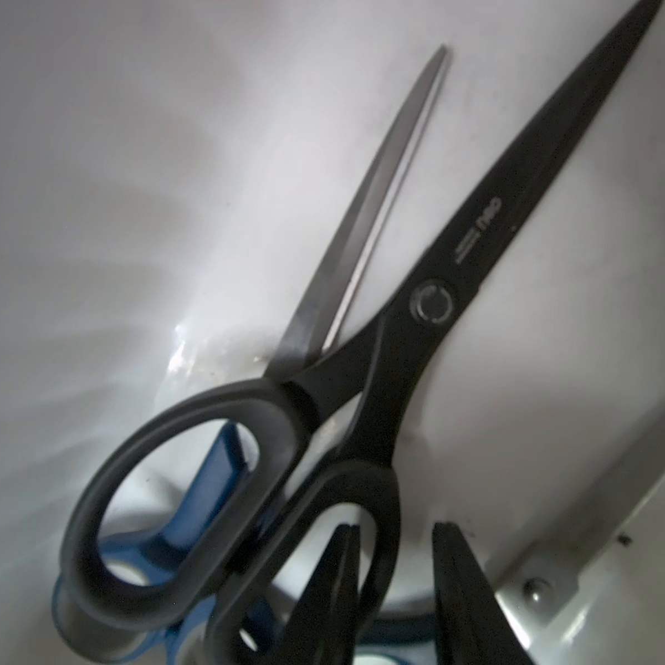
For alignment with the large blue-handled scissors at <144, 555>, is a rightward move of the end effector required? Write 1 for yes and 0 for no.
0
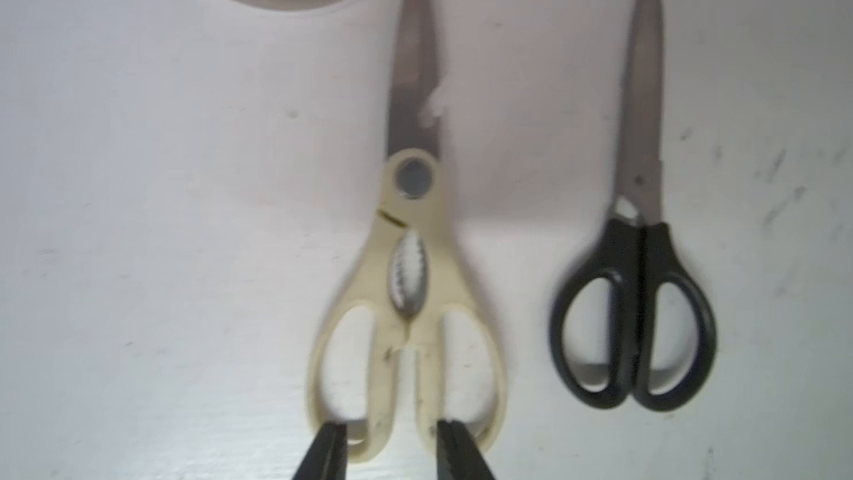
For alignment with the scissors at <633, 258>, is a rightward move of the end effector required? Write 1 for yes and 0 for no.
1
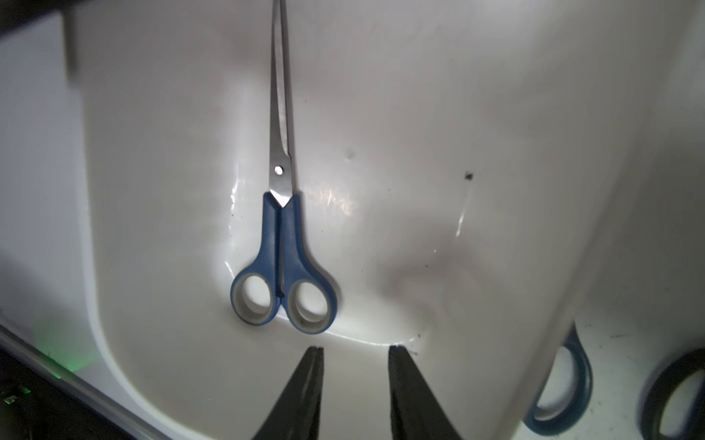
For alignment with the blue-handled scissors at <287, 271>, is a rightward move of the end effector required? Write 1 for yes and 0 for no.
0
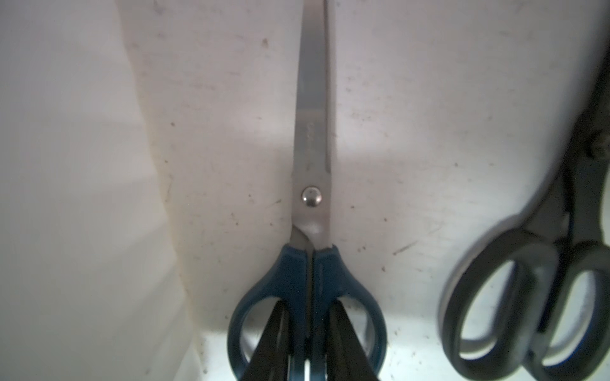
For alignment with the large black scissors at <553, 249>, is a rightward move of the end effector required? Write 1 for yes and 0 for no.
1
